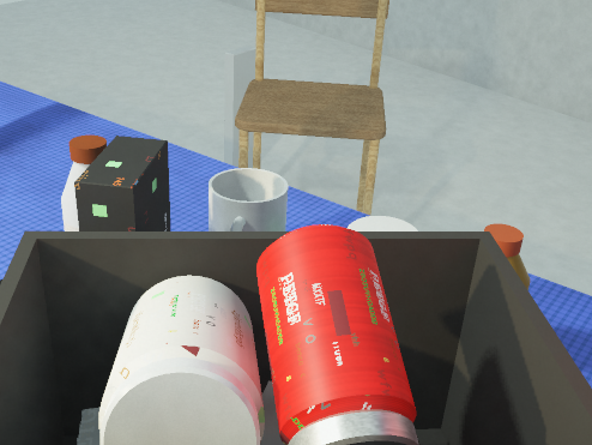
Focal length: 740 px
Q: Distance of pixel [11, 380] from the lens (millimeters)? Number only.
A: 394
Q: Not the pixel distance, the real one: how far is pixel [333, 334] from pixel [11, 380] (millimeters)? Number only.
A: 181
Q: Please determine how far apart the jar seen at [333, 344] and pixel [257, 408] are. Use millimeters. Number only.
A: 52
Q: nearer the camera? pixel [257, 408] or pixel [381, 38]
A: pixel [257, 408]
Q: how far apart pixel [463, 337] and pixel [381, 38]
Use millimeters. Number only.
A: 1977
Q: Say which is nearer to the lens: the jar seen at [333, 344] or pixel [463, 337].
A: jar seen at [333, 344]
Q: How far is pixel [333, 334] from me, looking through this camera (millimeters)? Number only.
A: 350
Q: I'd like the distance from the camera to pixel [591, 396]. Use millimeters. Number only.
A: 352
